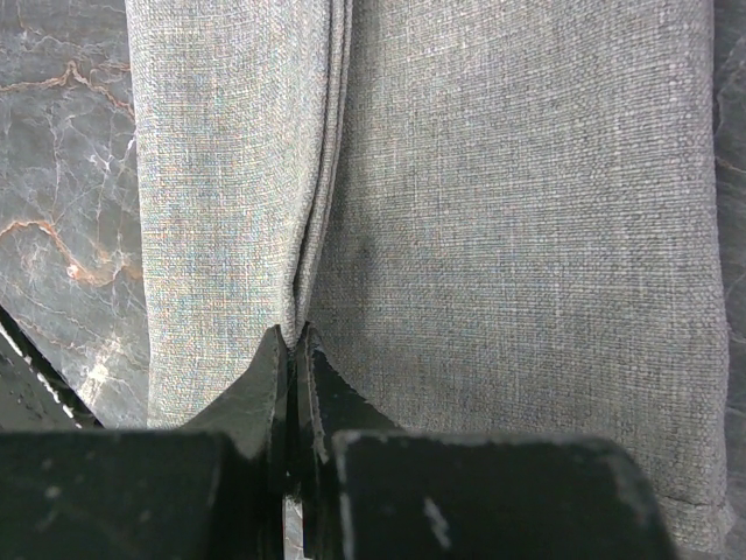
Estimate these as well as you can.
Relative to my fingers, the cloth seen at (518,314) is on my right.
